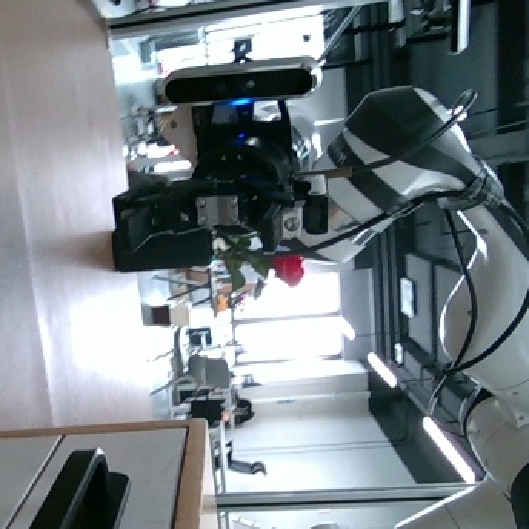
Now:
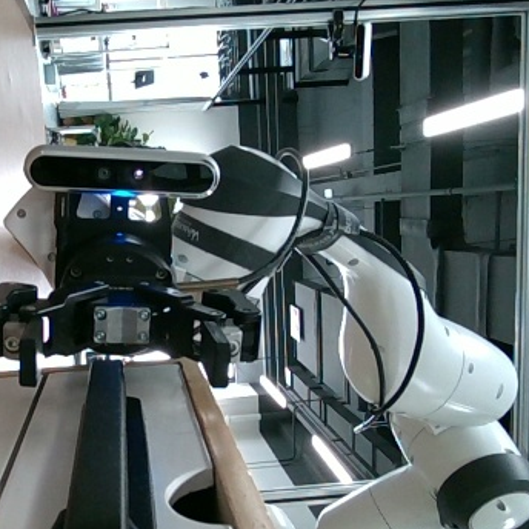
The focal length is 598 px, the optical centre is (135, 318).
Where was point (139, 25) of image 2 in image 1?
[212, 16]
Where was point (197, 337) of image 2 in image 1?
moved
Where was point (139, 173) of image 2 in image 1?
moved
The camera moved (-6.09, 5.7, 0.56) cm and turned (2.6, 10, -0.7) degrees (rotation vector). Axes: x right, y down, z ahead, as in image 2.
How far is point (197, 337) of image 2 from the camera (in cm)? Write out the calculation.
In image 1: it moved, so can't triangulate
Depth ≈ 30.8 cm
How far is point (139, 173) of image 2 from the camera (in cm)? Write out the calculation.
In image 1: it moved, so can't triangulate
Depth ≈ 31.4 cm
